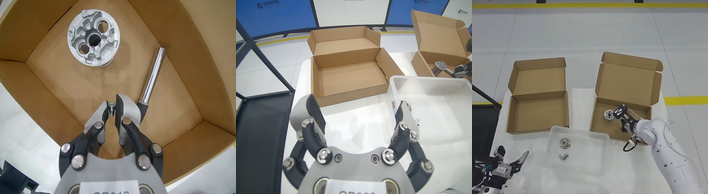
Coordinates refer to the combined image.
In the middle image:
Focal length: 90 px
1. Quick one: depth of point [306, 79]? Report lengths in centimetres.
Roughly 39.2 cm from the viewpoint.
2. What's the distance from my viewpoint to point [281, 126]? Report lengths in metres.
Estimated at 0.364 m.
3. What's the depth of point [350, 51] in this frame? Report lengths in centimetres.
Depth: 38.8 cm.
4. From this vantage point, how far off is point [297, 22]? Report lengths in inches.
About 60.1 in.
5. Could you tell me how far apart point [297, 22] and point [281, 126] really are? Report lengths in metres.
The distance is about 2.038 m.
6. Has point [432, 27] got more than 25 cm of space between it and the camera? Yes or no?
Yes
